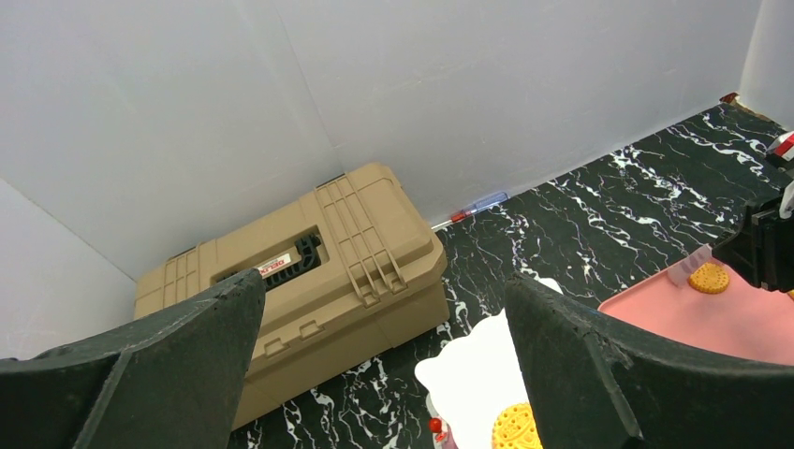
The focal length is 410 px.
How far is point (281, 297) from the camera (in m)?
0.507
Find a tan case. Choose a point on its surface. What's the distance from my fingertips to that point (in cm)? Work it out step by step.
Where the fingertips would meet: at (383, 276), depth ~ 14.9 cm
Tan case: at (360, 303), depth ~ 50.3 cm
Ahead = object depth - fingertip depth = 50.3 - 14.9 = 35.4 cm
Right of the fingertips ~ -3.4 cm
Down from the fingertips ~ 7.5 cm
Distance = sqrt(ahead**2 + right**2 + down**2) = sqrt(35.4**2 + (-3.4)**2 + 7.5**2) = 36.3 cm
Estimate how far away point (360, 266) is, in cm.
50.4
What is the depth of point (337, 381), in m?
0.646
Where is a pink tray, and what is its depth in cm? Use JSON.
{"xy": [734, 323], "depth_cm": 53.0}
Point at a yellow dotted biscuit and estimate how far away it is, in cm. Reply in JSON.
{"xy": [710, 280], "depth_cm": 57.1}
